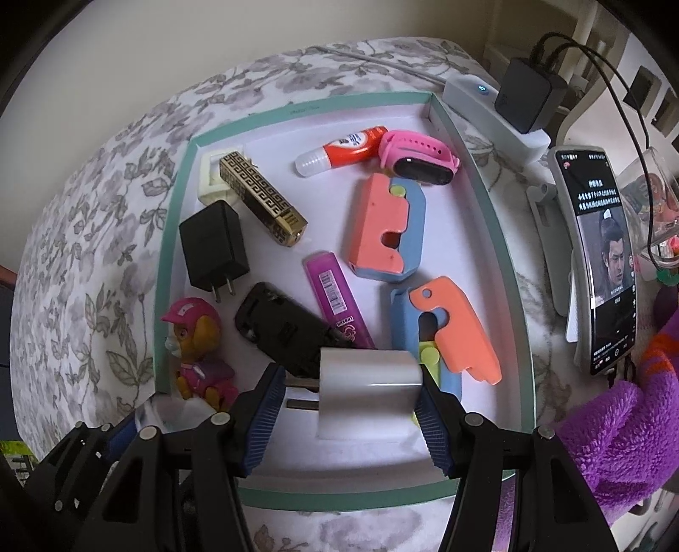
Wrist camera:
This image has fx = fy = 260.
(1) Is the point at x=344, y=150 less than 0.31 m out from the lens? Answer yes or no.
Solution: Yes
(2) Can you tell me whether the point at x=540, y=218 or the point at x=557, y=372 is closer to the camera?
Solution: point at x=557, y=372
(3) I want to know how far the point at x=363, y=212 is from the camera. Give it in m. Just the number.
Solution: 0.154
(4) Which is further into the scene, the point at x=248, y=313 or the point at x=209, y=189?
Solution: point at x=209, y=189
